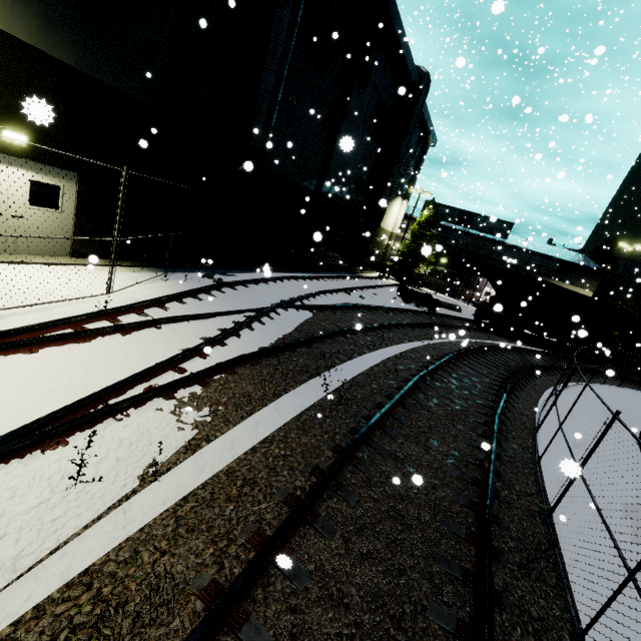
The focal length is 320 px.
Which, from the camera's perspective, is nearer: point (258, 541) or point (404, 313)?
point (258, 541)

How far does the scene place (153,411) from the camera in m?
4.61

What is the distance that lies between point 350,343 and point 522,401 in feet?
19.7

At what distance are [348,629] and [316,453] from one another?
2.19 metres

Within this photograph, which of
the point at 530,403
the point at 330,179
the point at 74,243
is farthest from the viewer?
the point at 330,179

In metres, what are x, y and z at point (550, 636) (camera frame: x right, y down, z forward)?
(2.46, 3.39, 3.43)

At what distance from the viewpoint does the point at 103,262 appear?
10.4m

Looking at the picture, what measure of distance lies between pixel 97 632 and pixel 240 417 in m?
3.04

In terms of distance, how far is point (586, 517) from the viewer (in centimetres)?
580

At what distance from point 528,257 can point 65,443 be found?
41681mm

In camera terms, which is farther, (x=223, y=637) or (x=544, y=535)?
(x=544, y=535)

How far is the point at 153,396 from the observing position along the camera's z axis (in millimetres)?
4789

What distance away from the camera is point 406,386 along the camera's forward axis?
789 cm

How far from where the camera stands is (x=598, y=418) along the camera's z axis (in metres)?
11.8

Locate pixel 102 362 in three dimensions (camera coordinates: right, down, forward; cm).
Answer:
(-358, 68, 527)

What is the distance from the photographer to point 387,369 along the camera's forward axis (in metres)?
9.41

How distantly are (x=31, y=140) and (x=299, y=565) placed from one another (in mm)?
10975

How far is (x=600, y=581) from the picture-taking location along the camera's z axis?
4492mm

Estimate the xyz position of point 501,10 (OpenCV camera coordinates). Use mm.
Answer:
(2342, -4016, 4152)

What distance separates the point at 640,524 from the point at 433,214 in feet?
109

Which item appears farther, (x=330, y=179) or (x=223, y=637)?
(x=330, y=179)

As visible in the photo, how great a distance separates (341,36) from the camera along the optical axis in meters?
16.4

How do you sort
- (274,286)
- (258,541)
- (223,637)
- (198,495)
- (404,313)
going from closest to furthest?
1. (223,637)
2. (258,541)
3. (198,495)
4. (274,286)
5. (404,313)
